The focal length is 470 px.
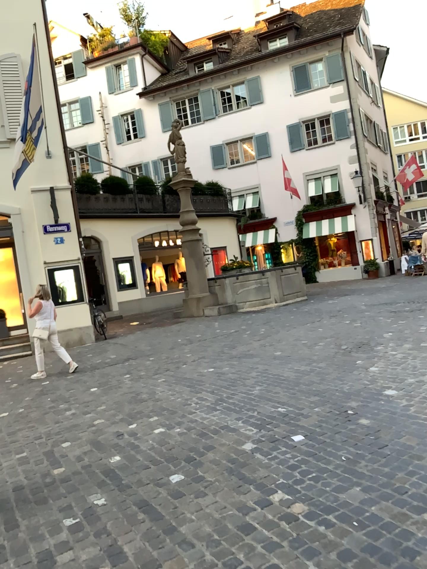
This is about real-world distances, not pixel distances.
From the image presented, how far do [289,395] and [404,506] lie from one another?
203 cm

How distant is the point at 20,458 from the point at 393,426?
294 cm

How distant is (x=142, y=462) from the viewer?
3.42 meters

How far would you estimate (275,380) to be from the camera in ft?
16.3

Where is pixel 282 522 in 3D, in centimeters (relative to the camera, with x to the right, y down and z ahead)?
(36, 126, 245)

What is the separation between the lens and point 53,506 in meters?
2.95

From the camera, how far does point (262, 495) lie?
8.97 feet

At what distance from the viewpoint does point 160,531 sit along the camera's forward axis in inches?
99.3

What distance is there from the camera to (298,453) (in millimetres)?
3215

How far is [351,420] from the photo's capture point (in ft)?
12.0

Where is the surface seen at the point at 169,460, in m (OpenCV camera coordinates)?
(-0.31, 1.31, 3.40)

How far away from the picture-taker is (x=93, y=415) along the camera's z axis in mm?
4723

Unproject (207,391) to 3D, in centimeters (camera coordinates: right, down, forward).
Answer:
(-6, 118, 494)

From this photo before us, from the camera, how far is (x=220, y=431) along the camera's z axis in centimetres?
381
